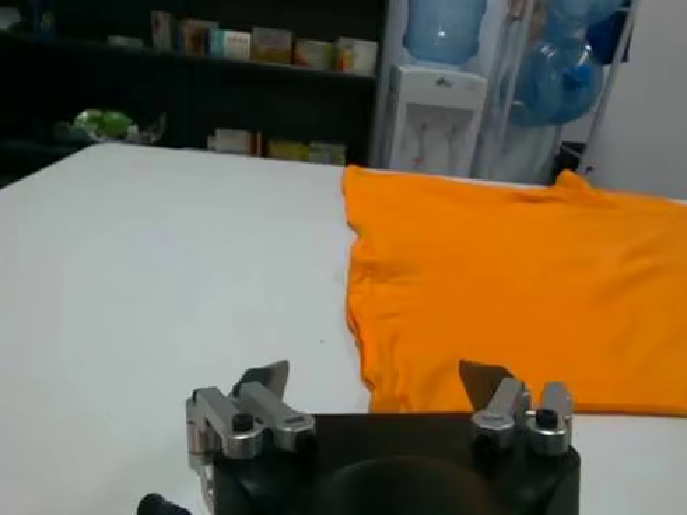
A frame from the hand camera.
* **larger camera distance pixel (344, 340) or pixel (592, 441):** Pixel (344, 340).
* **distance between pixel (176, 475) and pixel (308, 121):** 1.825 meters.
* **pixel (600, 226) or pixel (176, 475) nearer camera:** Pixel (176, 475).
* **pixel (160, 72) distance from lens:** 1.818 meters.
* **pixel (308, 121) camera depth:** 1.900 meters.
